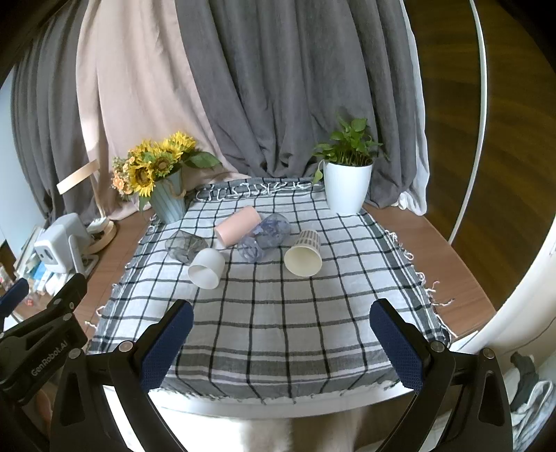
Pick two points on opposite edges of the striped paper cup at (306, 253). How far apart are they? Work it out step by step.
Physical size ≈ 7.1 cm
Endpoints: (284, 255), (320, 252)
Size in the image = sqrt((320 - 284)^2 + (255 - 252)^2) = 36 px
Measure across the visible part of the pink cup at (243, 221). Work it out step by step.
Physical size ≈ 11.1 cm
Endpoints: (219, 239), (257, 212)
Size in the image = sqrt((257 - 219)^2 + (239 - 212)^2) = 47 px
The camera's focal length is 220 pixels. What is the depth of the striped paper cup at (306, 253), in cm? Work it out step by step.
Distance = focal length * physical size / size in the image = 220 * 7.1 / 36 = 43.4 cm
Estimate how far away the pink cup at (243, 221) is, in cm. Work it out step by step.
Distance = focal length * physical size / size in the image = 220 * 11.1 / 47 = 52.0 cm
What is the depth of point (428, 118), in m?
0.448
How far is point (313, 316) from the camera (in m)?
0.355
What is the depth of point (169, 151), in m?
0.516
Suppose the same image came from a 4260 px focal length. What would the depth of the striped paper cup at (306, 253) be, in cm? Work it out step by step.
Distance = focal length * physical size / size in the image = 4260 * 7.1 / 36 = 840.2 cm
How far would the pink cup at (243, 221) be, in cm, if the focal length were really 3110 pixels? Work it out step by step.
Distance = focal length * physical size / size in the image = 3110 * 11.1 / 47 = 734.5 cm
